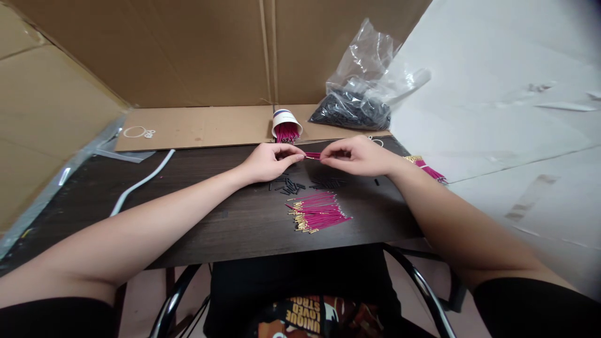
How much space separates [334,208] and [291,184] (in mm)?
107

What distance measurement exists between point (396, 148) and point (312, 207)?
349 millimetres

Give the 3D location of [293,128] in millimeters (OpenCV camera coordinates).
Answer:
(-3, -141, 387)

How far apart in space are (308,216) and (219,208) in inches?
6.63

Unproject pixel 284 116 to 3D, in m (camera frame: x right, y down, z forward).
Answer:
(-0.025, -0.169, 0.356)

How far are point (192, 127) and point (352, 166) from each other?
0.415 metres

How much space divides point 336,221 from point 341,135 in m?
0.300

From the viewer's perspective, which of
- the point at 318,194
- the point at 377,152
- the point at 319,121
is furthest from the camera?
the point at 319,121

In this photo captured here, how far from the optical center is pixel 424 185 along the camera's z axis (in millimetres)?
232

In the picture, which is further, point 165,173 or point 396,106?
point 396,106

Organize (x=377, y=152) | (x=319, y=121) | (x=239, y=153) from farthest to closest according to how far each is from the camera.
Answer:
(x=319, y=121) → (x=239, y=153) → (x=377, y=152)

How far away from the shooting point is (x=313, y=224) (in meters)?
0.270

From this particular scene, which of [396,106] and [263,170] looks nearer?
[263,170]

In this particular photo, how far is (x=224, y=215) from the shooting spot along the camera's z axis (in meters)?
0.273

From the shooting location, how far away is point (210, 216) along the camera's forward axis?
0.895ft

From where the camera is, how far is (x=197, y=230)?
0.258m

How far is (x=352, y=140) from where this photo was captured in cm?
25.4

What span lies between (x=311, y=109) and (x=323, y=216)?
0.419 metres

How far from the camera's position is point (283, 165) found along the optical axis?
28.6cm

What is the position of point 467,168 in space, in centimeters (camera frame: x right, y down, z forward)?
(35.5, -0.4, 30.6)

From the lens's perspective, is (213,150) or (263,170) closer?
(263,170)

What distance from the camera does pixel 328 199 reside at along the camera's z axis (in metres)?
0.305

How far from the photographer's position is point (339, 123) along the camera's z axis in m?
0.409
